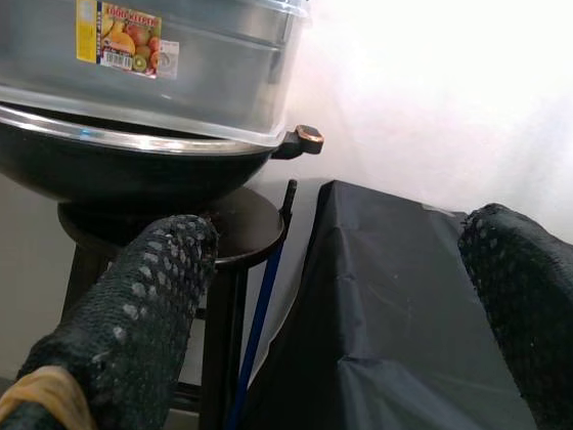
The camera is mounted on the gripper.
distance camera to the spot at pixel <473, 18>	63cm
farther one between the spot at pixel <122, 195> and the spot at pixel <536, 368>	the spot at pixel <122, 195>
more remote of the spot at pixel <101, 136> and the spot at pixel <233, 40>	the spot at pixel <233, 40>
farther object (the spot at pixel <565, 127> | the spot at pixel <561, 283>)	the spot at pixel <565, 127>
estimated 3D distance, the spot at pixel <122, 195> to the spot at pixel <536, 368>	39cm
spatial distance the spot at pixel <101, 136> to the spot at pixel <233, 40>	16cm
